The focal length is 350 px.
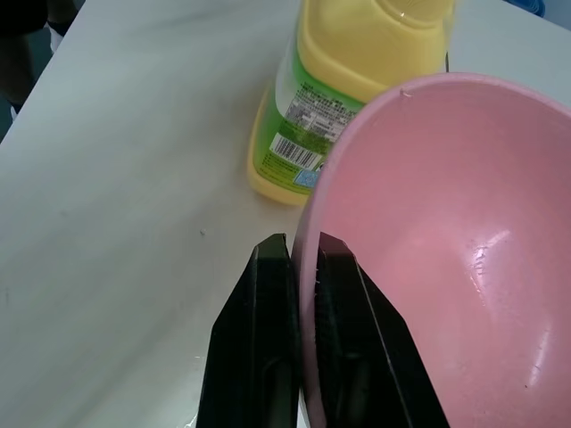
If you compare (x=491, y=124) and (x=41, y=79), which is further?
(x=41, y=79)

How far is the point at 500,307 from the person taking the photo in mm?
140

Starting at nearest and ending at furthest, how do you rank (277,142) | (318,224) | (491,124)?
(318,224), (491,124), (277,142)

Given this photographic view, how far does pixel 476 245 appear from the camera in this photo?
0.143 m

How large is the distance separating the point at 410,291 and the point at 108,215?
0.194 meters

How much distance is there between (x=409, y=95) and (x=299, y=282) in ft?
0.202

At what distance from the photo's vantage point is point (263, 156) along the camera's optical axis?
0.210 meters

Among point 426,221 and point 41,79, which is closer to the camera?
point 426,221

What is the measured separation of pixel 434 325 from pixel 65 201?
0.228 m

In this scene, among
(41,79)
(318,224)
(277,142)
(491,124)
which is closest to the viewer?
(318,224)

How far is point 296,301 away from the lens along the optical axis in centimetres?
7.1

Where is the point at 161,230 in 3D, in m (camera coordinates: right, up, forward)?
(-0.080, -0.011, 0.237)

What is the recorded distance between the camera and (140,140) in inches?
10.37

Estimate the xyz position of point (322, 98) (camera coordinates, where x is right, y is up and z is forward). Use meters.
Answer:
(0.018, 0.050, 0.154)

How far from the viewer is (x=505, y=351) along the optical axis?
13.6 cm

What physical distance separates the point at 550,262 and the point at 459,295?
40 millimetres

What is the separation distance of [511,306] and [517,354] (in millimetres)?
18

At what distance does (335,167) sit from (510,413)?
0.395 feet

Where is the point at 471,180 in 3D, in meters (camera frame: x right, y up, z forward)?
(0.074, 0.013, 0.136)

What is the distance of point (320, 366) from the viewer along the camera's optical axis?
65mm

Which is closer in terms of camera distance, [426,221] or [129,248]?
[426,221]

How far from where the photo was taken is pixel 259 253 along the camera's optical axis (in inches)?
2.89

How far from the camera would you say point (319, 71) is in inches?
5.69
